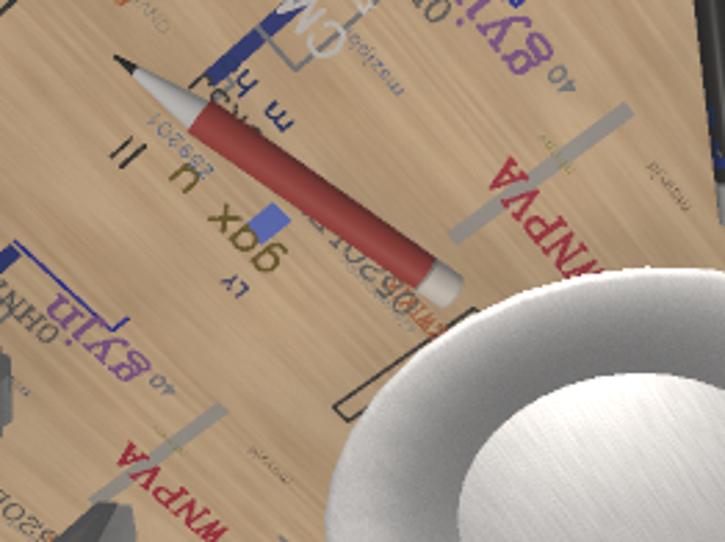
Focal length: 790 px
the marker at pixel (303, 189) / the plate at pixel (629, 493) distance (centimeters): 15
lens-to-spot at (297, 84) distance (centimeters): 21
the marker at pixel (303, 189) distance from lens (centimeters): 21
